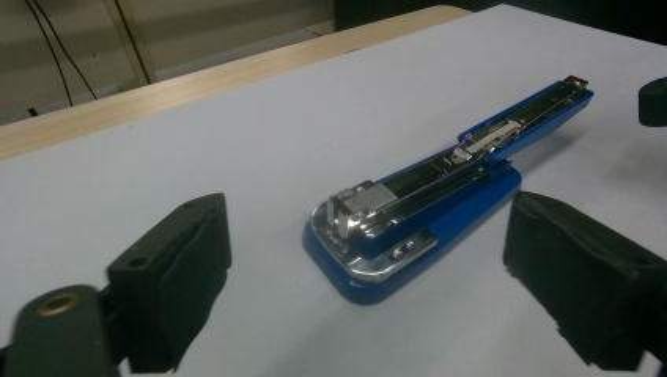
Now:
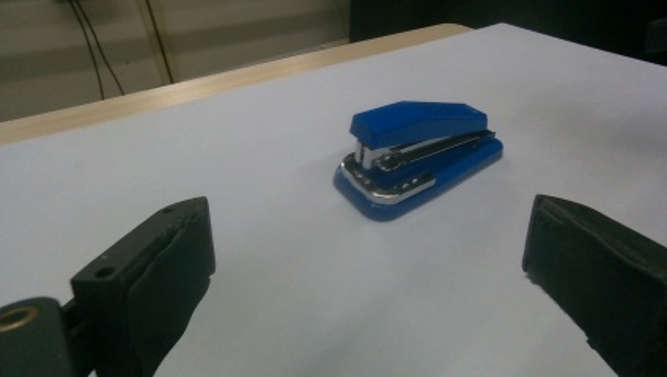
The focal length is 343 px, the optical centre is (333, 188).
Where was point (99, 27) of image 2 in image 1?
[57, 16]
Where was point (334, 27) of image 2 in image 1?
[318, 8]
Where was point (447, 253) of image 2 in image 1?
[458, 356]
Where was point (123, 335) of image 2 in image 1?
on the gripper
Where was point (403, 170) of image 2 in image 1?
[393, 232]
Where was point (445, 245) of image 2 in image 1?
[455, 342]
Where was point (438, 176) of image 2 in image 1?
[440, 234]
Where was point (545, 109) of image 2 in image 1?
hidden
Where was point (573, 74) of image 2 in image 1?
[593, 67]
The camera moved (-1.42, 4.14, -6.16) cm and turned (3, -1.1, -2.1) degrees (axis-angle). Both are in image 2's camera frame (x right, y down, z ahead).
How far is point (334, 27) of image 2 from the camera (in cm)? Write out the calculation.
Same point in image 1: (318, 8)
Lens distortion: small
Without the rotation = (318, 8) rotated by (-3, 1.1, 2.1) degrees = (331, 30)
Shift in x = 331 - 334 = -3 px, too small to triangulate
Depth by eye ≈ 165.9 cm
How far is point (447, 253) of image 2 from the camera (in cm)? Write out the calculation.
Same point in image 1: (458, 356)
Lens distortion: small
Without the rotation = (458, 356) rotated by (-3, 1.1, 2.1) degrees = (462, 385)
Shift in y = 385 - 253 = 132 px
Pixels from centre = 385 - 188 = 197 px
Depth = (focal length * move down - pixels from centre * move ahead) / shift = (343 * 4.14 - 197 * (-6.16)) / 132 = (1420.02 - (-1213.52)) / 132 = 2633.54 / 132 = 20.0 cm
